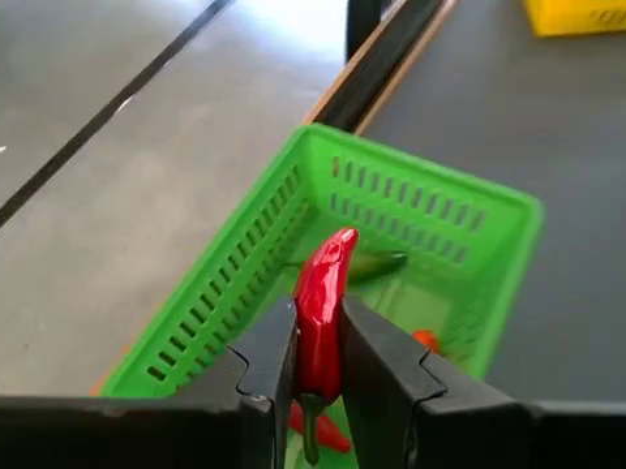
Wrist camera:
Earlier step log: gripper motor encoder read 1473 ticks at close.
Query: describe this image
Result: A black gripper holds a shiny red pepper over a green plastic basket with a few more peppers inside, on a dark gray surface.
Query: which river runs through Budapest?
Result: the Danube
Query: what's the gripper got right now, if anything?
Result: a red chili pepper
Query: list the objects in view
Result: red and green peppers, green basket, black gripper, yellow container
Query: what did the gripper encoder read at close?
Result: It read 1473 ticks at close.
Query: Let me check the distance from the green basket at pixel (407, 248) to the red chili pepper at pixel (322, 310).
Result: 13.5 centimetres.
